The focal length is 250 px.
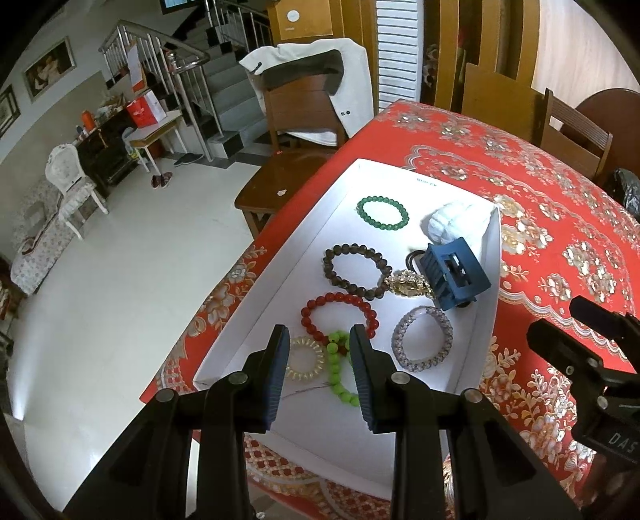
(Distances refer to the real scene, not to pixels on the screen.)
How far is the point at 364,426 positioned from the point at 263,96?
119.2 centimetres

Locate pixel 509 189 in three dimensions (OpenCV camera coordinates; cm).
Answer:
(32.9, -13.8, 31.8)

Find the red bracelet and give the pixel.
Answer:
[340,314]

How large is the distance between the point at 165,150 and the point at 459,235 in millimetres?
3250

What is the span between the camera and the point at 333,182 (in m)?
0.35

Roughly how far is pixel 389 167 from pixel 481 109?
0.88 m

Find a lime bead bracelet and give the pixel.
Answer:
[335,369]

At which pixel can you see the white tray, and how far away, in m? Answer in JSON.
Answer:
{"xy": [288, 275], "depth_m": 0.261}

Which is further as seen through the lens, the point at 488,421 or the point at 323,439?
the point at 323,439

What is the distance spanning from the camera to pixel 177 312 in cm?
110.2

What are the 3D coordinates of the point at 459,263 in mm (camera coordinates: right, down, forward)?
(138, -6, 219)

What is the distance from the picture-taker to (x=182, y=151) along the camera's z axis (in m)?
2.14

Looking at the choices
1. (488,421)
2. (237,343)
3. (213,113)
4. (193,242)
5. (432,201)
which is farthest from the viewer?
(213,113)

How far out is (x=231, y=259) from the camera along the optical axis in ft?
4.10

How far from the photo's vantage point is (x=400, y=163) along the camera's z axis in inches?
14.43

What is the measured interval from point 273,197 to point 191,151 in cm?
191.5

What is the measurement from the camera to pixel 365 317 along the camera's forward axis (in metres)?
0.22

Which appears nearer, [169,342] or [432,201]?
[432,201]

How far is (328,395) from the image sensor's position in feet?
0.62

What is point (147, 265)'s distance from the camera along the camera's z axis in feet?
4.33
